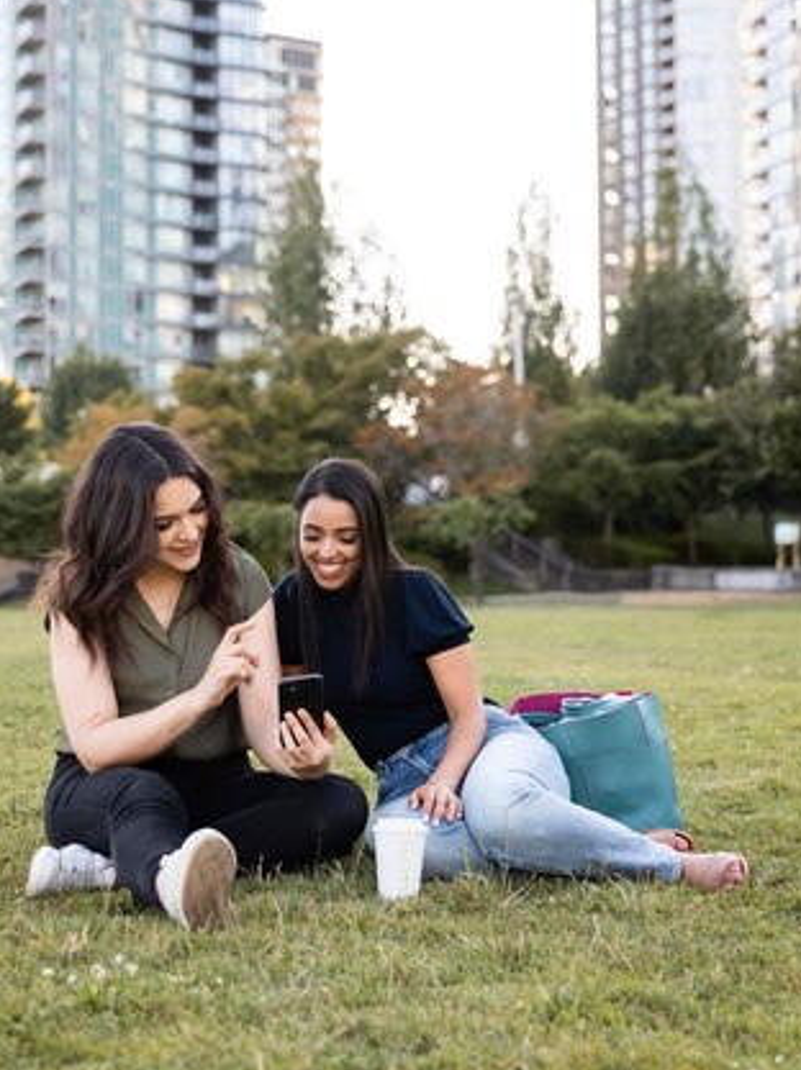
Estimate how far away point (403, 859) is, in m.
4.57
